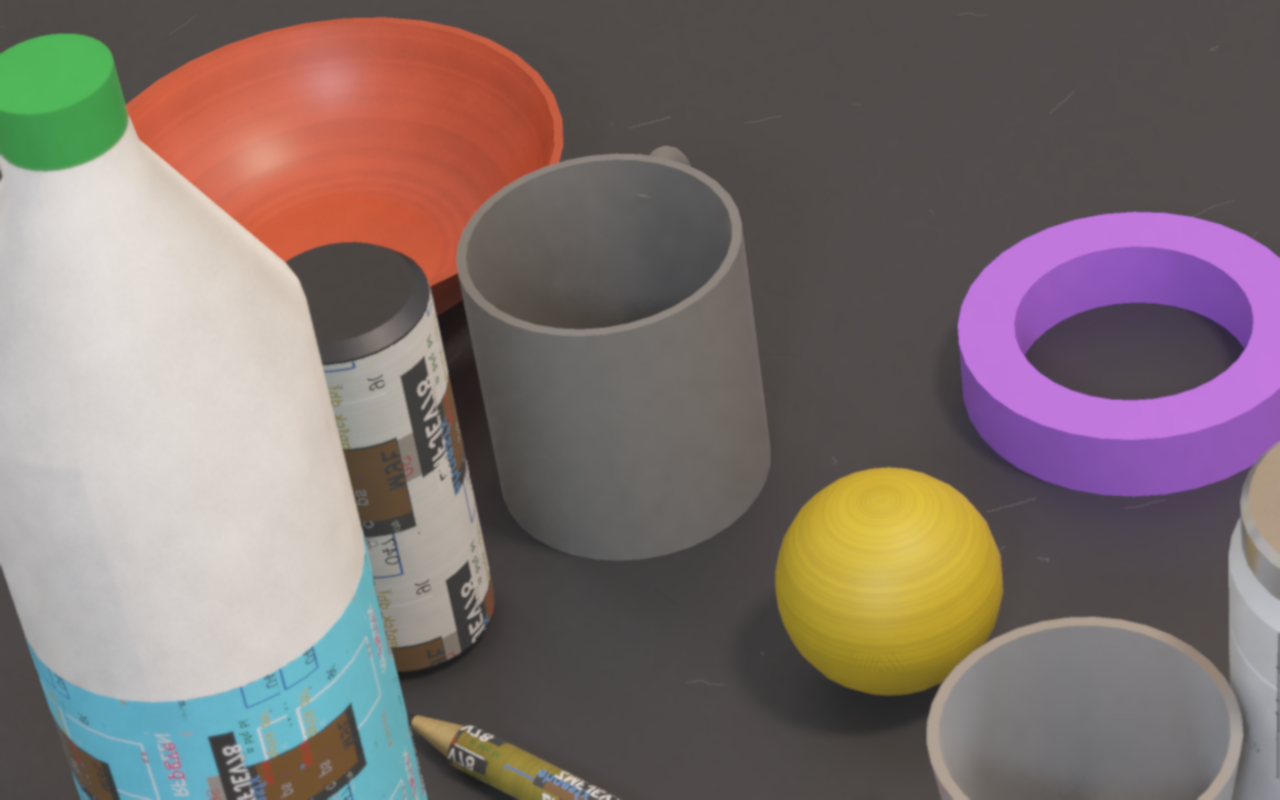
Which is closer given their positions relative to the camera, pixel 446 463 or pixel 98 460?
pixel 98 460

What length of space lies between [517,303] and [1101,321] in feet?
0.643

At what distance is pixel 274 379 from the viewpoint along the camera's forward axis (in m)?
0.774

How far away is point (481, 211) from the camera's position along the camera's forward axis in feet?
3.422

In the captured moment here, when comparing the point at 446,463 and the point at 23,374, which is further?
the point at 446,463

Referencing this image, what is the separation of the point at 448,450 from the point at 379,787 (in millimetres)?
145

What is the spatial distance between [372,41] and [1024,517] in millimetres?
320

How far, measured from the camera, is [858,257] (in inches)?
45.34

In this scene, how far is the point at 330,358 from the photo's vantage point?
3.081ft

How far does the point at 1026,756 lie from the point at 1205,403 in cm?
18.4

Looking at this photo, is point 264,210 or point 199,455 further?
point 264,210

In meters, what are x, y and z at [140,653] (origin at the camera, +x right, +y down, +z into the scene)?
(-0.119, 0.061, 0.801)

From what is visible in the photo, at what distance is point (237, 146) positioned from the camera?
1.210 meters

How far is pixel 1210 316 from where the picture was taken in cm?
110.5

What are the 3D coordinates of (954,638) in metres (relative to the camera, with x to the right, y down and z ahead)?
(0.090, 0.068, 0.960)

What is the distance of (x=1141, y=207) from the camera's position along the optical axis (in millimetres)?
1153

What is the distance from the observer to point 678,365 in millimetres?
1007
